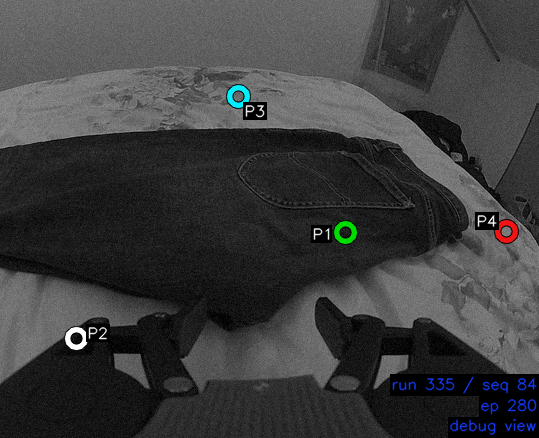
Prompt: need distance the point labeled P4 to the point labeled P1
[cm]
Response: 32.8 centimetres

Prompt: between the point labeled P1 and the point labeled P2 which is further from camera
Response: the point labeled P1

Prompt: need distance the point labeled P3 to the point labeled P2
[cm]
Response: 53.1 centimetres

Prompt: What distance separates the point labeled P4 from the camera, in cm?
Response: 34.1 centimetres

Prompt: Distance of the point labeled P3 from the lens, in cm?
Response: 52.1 centimetres

